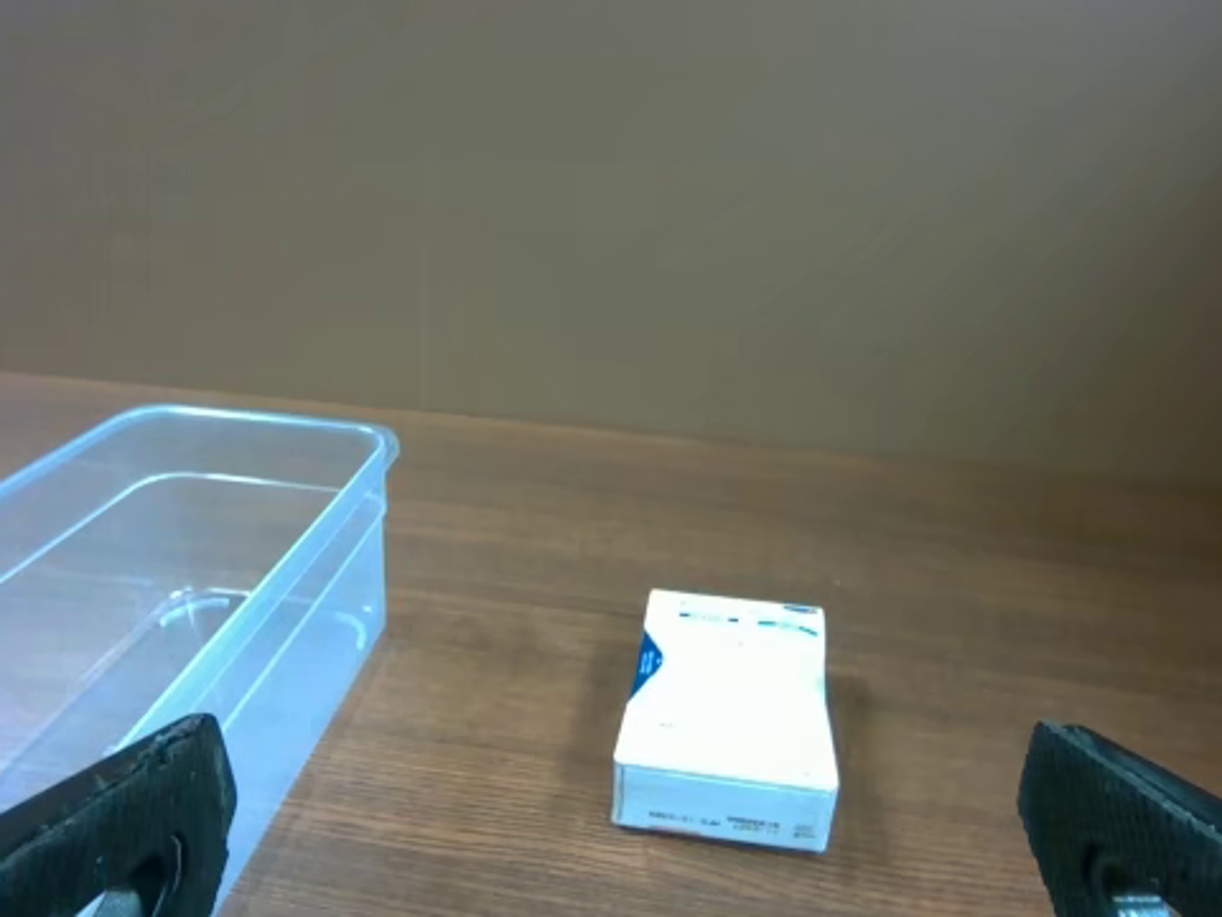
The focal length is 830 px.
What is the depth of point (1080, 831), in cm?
8.5
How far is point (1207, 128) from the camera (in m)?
0.525
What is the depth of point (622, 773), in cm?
29.6
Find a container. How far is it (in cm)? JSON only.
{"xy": [143, 587], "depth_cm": 38.5}
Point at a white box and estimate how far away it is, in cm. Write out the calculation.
Position in the image: (726, 762)
Opposite edges: (626, 704), (831, 731)
Span in pixels = sqrt((831 - 626)^2 + (731 - 704)^2) = 207 px
Physical span ≈ 7.8 cm
Depth = focal length * physical span / span in pixels = 830 * 7.8 / 207 = 31.3 cm
